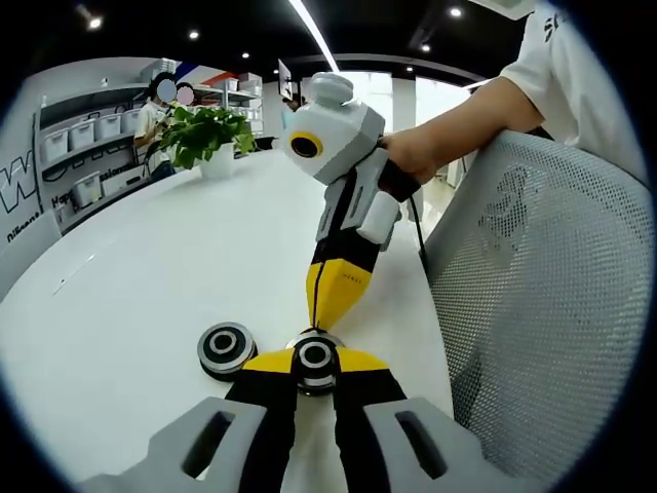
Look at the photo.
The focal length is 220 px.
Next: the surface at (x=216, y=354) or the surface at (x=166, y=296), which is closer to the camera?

The surface at (x=216, y=354)

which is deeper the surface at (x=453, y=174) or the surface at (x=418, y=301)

The surface at (x=453, y=174)

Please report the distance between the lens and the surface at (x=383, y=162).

144 millimetres

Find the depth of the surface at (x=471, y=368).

120 millimetres

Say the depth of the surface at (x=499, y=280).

137 millimetres

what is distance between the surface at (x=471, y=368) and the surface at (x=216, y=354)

185 millimetres

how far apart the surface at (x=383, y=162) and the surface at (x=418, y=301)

125 millimetres

